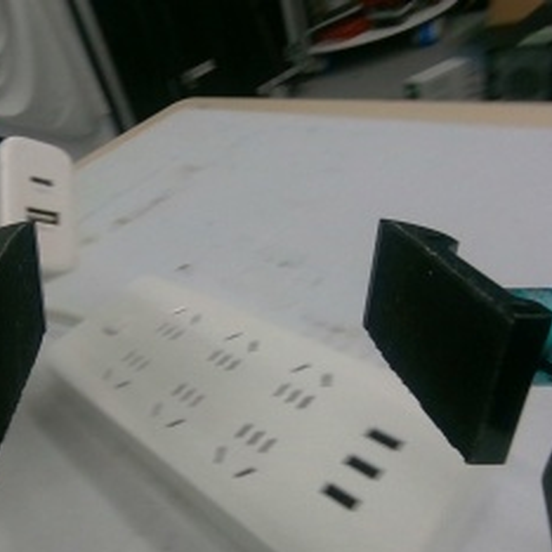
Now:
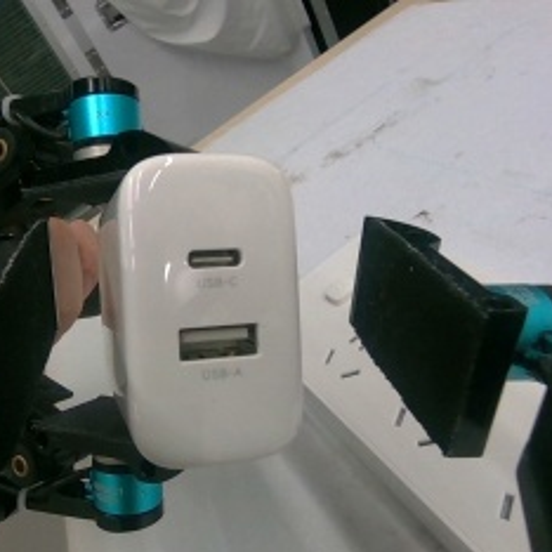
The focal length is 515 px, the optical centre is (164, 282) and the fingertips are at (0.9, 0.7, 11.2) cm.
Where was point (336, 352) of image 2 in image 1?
[113, 371]
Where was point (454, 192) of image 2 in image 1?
[204, 250]
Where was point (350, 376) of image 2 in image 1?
[123, 386]
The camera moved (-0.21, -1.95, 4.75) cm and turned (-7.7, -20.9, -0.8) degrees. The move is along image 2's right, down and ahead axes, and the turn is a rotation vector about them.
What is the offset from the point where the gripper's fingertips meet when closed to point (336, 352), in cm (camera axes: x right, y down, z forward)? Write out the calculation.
Match in image 1: (113, 371)
Lens distortion: small
Corrected for the turn = (113, 371) rotated by (7.7, 20.9, 0.8) degrees = (303, 302)
Disparity in y = 302 - 352 = -50 px
Pixels from centre = 302 - 282 = 20 px
Depth = (focal length · move down - pixels from centre · move ahead) / disparity = (515 · (-1.95) - 20 · 4.75) / (-50) = (-1004.25 - 95) / (-50) = -1099.25 / (-50) = 22.0 cm
Right of the camera = (x - centre x) · depth / focal length = (336 - 164) · 22.0 / 515 = 7.3 cm
Down from the camera = (y - centre y) · depth / focal length = (352 - 282) · 22.0 / 515 = 3.0 cm
From the fingertips = (right, down, depth) - fingertips = (7.3, 3.0, 22.0) - (0.9, 0.7, 11.2) = (6.4, 2.3, 10.8) cm
Between the fingers? no
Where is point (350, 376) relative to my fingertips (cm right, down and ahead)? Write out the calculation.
Match in image 1: (123, 386)
Lens distortion: small
Corrected for the turn = (123, 386) rotated by (7.7, 20.9, 0.8) degrees = (313, 318)
Disparity in y = 318 - 376 = -58 px
Pixels from centre = 318 - 282 = 36 px
Depth = (focal length · move down - pixels from centre · move ahead) / disparity = (515 · (-1.95) - 36 · 4.75) / (-58) = (-1004.25 - 171) / (-58) = -1175.25 / (-58) = 20.3 cm
Right of the camera = (x - centre x) · depth / focal length = (350 - 164) · 20.3 / 515 = 7.3 cm
Down from the camera = (y - centre y) · depth / focal length = (376 - 282) · 20.3 / 515 = 3.7 cm
From the fingertips = (right, down, depth) - fingertips = (7.3, 3.7, 20.3) - (0.9, 0.7, 11.2) = (6.4, 3.0, 9.1) cm
Between the fingers? no
